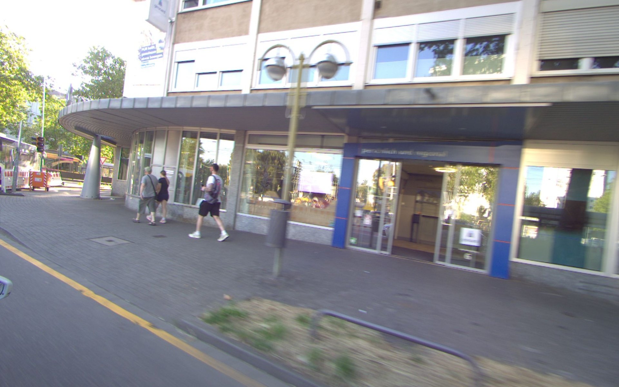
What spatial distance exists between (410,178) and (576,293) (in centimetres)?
735

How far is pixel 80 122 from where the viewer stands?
40.0 feet

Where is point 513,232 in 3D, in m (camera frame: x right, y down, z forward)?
(4.30, 0.61, 6.77)

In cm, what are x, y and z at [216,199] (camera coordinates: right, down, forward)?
(-232, -7, 784)

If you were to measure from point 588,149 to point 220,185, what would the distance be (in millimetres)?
8078

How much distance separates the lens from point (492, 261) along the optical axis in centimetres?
688

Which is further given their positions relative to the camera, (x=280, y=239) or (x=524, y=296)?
(x=524, y=296)

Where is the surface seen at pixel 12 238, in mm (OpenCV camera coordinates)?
(-6043, 699, 6443)

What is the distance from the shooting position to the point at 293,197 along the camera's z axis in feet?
33.8

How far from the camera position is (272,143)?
1019 centimetres

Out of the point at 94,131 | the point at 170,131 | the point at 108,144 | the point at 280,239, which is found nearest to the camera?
the point at 280,239

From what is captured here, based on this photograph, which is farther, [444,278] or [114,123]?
[114,123]

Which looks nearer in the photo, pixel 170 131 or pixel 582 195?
pixel 582 195

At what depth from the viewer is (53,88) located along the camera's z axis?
2672 cm

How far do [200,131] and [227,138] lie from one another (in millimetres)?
879

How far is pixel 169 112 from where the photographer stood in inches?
344

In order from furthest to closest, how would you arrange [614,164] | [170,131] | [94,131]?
1. [94,131]
2. [170,131]
3. [614,164]

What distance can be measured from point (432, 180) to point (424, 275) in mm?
7127

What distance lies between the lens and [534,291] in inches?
243

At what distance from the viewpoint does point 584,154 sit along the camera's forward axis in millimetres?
6489

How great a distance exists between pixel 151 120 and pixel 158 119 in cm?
46

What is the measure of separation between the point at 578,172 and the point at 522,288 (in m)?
2.76

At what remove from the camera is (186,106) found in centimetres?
795
